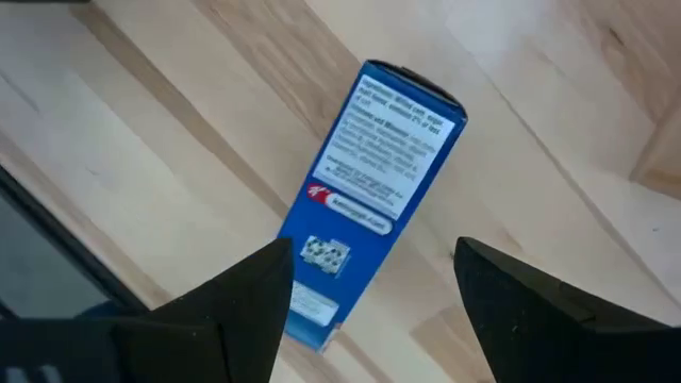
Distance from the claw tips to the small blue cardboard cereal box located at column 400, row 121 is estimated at 5.0 cm.
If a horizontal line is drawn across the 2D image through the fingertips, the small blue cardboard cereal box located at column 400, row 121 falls above it.
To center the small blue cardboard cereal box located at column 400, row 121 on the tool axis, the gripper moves 1.1 cm to the right and 3.6 cm up.
